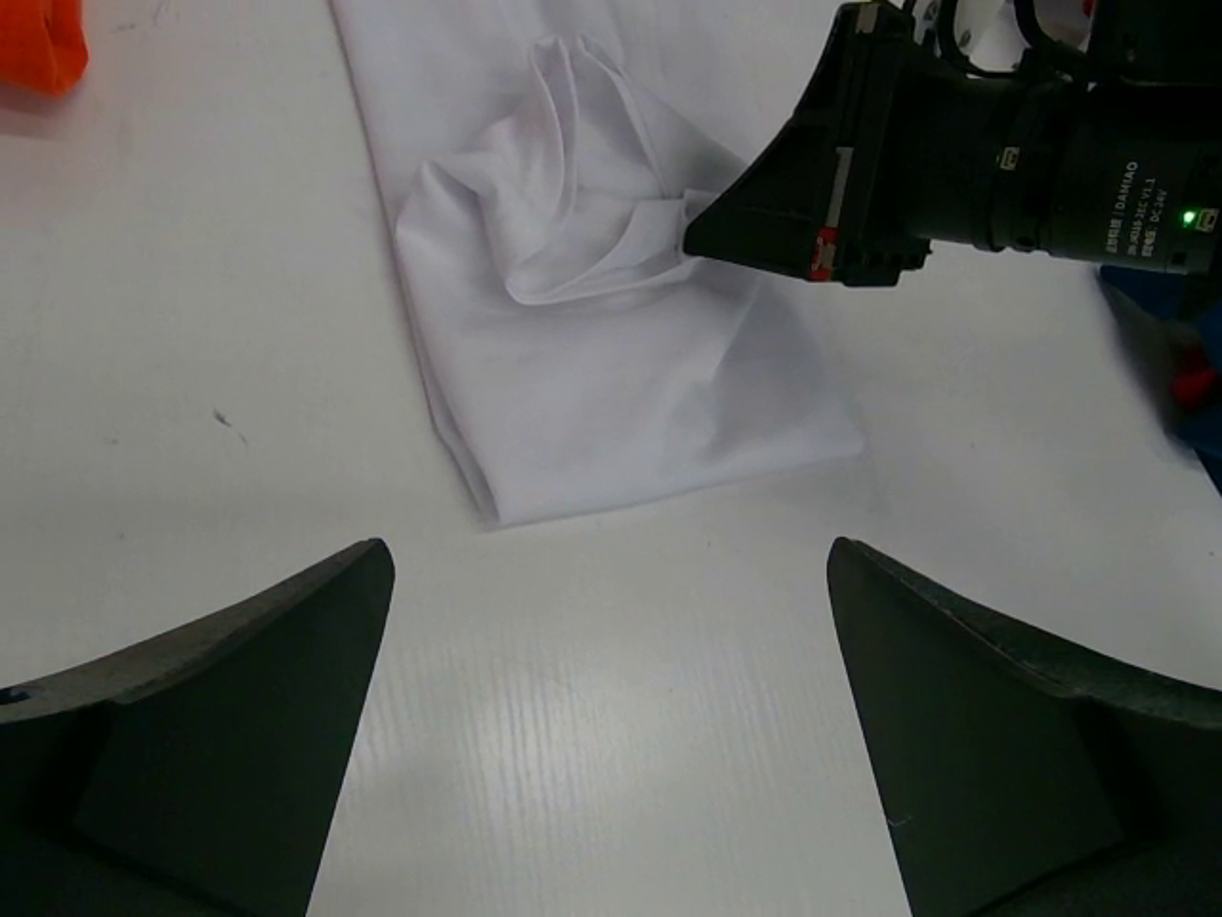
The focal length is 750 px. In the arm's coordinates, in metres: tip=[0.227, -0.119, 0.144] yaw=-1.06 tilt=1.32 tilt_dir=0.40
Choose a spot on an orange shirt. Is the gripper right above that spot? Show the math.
Orange shirt: pixel (42, 42)
Where the gripper would land: (459, 664)
Error right in the picture ~ -0.162 m
Error up in the picture ~ 0.180 m
Picture right, in the arm's axes = (cos(yaw), sin(yaw)) = (cos(-1.06), sin(-1.06)) = (0.489, -0.872)
Picture up, in the arm's axes = (-sin(yaw), cos(yaw)) = (0.872, 0.489)
Move = error right * picture right + error up * picture up = -0.162 * (0.489, -0.872) + 0.180 * (0.872, 0.489) = (0.078, 0.229) m
New position = tip + move = (0.227, -0.119) + (0.078, 0.229) = (0.305, 0.110) m
Length of the move = sqrt(0.078**2 + 0.229**2) = 0.242 m
Lined up (within 0.02 m)? 0.242 >= 0.02, so no
